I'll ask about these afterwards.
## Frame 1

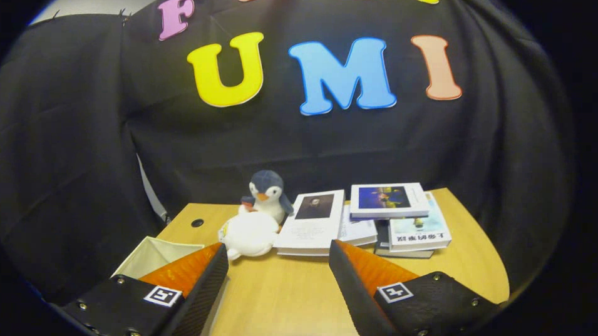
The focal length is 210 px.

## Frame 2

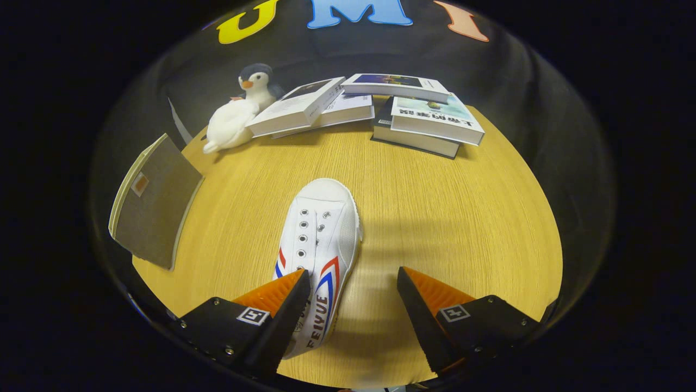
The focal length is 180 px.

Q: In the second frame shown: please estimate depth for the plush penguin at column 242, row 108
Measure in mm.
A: 304
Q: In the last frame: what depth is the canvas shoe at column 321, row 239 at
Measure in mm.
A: 171
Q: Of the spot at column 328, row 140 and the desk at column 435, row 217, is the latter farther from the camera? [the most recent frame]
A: no
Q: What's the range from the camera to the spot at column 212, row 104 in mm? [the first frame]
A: 731
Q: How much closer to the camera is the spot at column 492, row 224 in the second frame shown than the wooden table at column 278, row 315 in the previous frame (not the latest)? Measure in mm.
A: 147
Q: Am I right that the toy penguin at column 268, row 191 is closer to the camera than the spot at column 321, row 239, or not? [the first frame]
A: no
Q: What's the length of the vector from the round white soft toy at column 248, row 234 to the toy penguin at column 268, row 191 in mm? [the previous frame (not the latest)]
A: 153
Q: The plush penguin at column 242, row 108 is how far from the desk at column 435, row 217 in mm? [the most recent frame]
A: 470
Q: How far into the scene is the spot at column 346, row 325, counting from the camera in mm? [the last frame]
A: 154
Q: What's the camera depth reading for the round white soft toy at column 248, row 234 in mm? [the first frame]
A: 510
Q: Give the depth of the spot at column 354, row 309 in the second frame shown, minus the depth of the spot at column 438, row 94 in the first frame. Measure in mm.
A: -432
